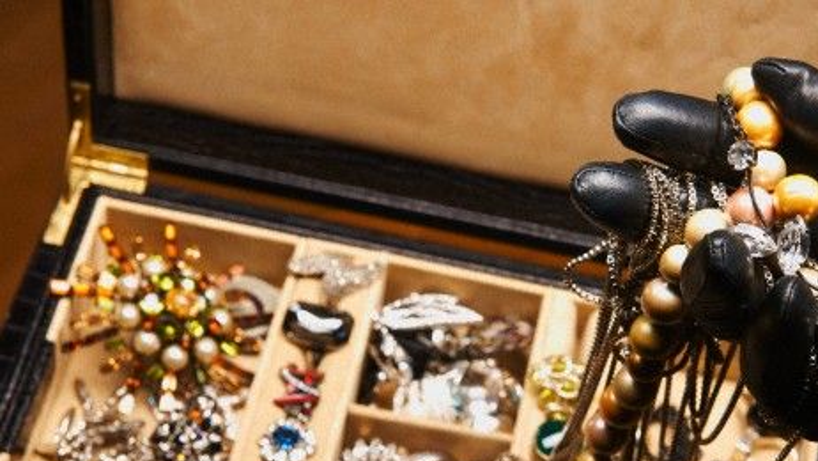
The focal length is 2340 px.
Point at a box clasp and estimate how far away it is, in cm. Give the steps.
Pixel: (91, 165)
Opposite edges: (61, 243), (89, 85)
Span in the image = sqrt((89 - 61)^2 + (243 - 85)^2) = 160 px
Physical span ≈ 7.2 cm
Depth = focal length * physical span / span in the image = 2340 * 7.2 / 160 = 105.3 cm
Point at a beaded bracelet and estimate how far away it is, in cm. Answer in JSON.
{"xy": [664, 300], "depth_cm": 84.7}
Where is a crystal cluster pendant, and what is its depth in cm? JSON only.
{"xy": [192, 449], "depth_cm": 101.3}
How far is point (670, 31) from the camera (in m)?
1.004
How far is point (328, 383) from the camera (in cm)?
102.7
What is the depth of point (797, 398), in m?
0.812
